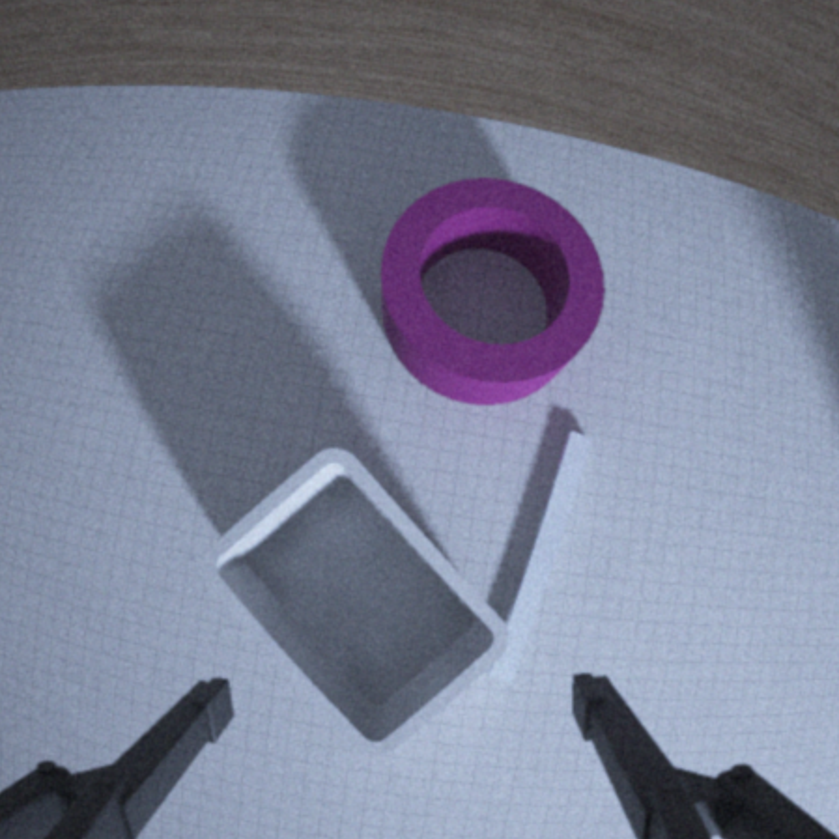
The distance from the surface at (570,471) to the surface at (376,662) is 14.2 cm.
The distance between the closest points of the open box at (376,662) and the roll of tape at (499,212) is 5.8 cm.
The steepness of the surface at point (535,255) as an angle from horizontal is 90°.
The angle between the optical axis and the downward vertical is 12°.
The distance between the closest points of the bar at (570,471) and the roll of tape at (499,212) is 2.9 cm.
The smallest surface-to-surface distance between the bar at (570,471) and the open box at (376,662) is 1.1 cm.
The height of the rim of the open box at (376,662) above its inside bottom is 6.2 cm.
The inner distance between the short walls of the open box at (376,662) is 10.2 cm.
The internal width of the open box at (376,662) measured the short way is 7.0 cm.
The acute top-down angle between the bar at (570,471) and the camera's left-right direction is 70°.
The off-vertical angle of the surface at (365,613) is 90°.
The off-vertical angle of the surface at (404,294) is 90°.
